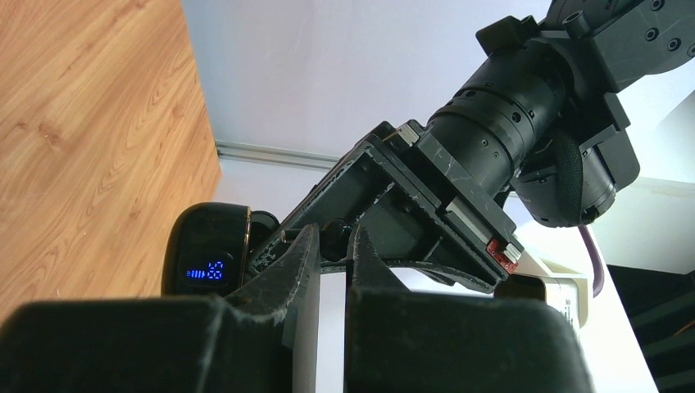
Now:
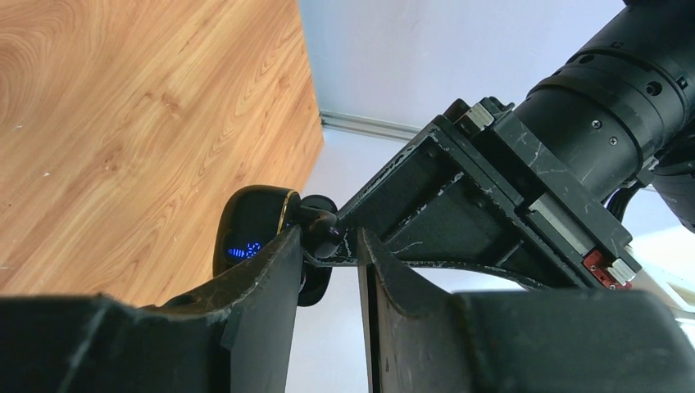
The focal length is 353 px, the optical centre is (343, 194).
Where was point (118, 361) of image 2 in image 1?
on the gripper
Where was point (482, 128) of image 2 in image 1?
[410, 145]
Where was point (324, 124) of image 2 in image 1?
[219, 154]
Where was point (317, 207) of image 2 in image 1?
[264, 224]
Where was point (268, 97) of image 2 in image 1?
[162, 127]
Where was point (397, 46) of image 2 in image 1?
[291, 77]
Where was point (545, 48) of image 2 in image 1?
[418, 81]
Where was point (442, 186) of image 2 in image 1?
[377, 195]
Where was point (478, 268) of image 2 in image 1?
[410, 264]
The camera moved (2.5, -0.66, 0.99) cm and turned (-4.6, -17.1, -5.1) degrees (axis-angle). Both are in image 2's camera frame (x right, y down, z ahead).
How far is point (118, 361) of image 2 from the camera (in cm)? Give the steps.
Match in image 1: it moves with the camera, so can't triangulate
Estimated depth ≈ 3.9 cm
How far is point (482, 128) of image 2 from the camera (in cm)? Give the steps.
Match in image 1: (410, 145)
Lens distortion: small
Without the rotation = (410, 145) rotated by (4.6, 17.1, 5.1) degrees = (538, 120)
Parallax in x = 538 - 482 = 56 px
Pixels from centre = 538 - 343 = 195 px
Depth = (focal length · move right - pixels from centre · move ahead) / parallax = (353 · 2.5 - 195 · 0.99) / 56 = (882.5 - 193.05) / 56 = 689.45 / 56 = 12.3 cm
